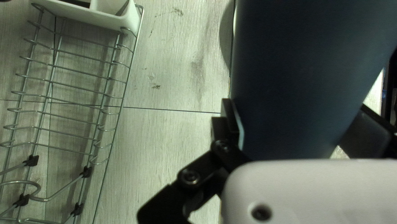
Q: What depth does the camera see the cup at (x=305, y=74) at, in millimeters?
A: 99
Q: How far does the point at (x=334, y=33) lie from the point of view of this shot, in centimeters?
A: 8.6
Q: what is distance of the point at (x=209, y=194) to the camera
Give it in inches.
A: 4.2
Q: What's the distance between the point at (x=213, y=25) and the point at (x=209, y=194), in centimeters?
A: 35.9
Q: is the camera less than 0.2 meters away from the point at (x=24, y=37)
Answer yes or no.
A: No.
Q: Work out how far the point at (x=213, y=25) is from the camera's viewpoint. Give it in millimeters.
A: 405
